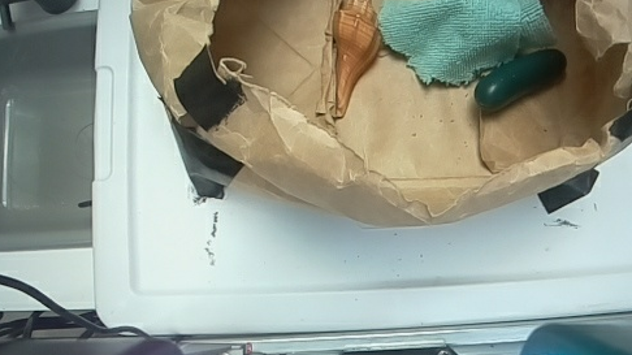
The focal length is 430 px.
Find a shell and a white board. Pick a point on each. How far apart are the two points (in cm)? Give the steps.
Shell: at (354, 43), depth ~ 27.9 cm
White board: at (401, 260), depth ~ 28.7 cm
Difference in the image plane ~ 14.6 cm
Depth difference = 28.7 - 27.9 = 0.8 cm
Distance = sqrt(difference in the image plane**2 + depth difference**2) = sqrt(14.6**2 + 0.8**2) = 14.6 cm
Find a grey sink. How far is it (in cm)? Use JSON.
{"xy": [12, 144], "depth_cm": 38.5}
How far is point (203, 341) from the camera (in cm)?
28.7
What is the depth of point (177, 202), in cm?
29.6
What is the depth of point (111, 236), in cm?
29.7
